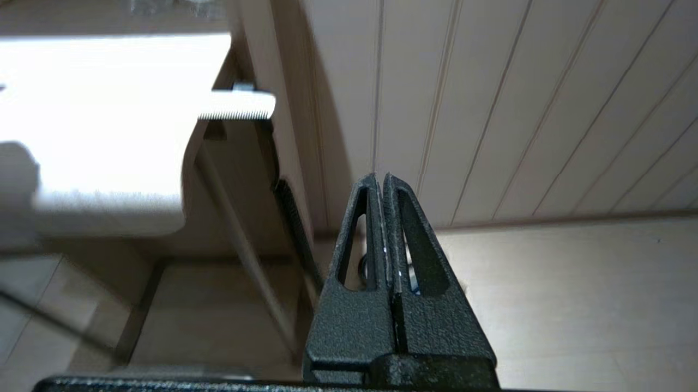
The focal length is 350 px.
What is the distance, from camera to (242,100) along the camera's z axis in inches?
11.38

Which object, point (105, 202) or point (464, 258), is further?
point (464, 258)

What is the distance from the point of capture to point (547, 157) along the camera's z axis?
2.725 feet

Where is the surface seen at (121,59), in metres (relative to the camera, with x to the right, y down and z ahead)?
(-0.223, -0.133, 0.342)

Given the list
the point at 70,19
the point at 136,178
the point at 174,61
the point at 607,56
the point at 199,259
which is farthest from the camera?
the point at 199,259

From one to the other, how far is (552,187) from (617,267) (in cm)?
31.9

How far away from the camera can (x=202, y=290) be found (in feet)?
3.302

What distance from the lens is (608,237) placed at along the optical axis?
1042mm

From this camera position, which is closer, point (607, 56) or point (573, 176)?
point (607, 56)

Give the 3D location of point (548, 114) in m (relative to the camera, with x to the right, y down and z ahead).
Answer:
(0.410, -0.169, 0.724)

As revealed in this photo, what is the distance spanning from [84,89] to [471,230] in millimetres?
998

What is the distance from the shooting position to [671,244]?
40.16 inches

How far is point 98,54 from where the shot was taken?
1.145 ft

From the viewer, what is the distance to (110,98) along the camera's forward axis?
0.302m

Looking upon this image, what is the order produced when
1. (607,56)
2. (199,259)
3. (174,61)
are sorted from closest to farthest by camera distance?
1. (174,61)
2. (607,56)
3. (199,259)

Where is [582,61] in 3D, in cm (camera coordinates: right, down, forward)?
(41.8, -24.1, 62.9)

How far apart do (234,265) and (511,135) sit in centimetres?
82.7

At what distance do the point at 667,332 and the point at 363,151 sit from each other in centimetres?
89.7

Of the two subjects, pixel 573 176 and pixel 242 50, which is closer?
pixel 242 50

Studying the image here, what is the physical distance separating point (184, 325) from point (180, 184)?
84.2cm

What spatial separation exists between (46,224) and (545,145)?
0.874m

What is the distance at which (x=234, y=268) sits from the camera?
3.435ft

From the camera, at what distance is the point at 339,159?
31.54 inches
